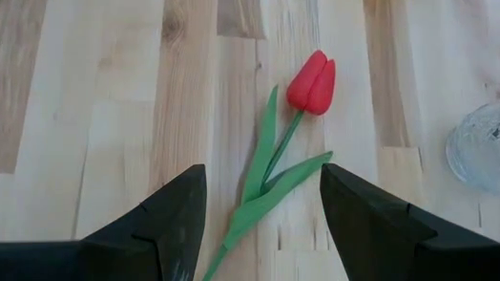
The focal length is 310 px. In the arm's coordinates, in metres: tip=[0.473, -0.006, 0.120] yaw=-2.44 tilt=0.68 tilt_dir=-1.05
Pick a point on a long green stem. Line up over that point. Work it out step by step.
Long green stem: pixel (284, 142)
Where the gripper would land: (226, 201)
Gap right in the image ≈ 0.043 m
Gap up in the image ≈ 0.043 m
Image right, in the arm's axes = (cos(yaw), sin(yaw)) = (cos(-2.44), sin(-2.44)) = (-0.764, -0.645)
Image up, in the arm's axes = (-sin(yaw), cos(yaw)) = (0.645, -0.764)
Move = gap right × image right + gap up × image up = 0.043 × (-0.764, -0.645) + 0.043 × (0.645, -0.764) = (-0.005, -0.061) m
New position = tip + move = (0.473, -0.006) + (-0.005, -0.061) = (0.468, -0.067) m
Distance to move = √((-0.005)² + (-0.061)²) = 0.061 m
Lined up to begin with (within 0.02 m)? 0.061 ≥ 0.02, so no
